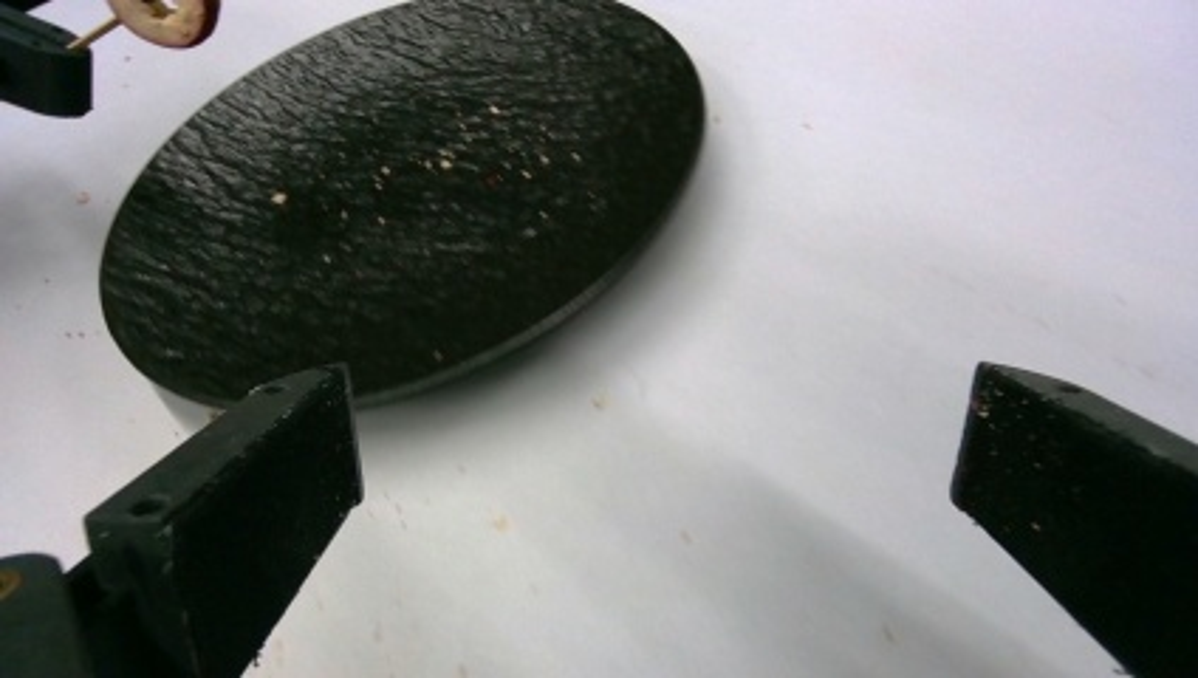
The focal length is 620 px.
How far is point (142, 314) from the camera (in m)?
0.187
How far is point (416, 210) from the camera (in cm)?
20.9
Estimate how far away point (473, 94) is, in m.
0.241
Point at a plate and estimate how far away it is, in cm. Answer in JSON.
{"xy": [394, 182], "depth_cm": 22.0}
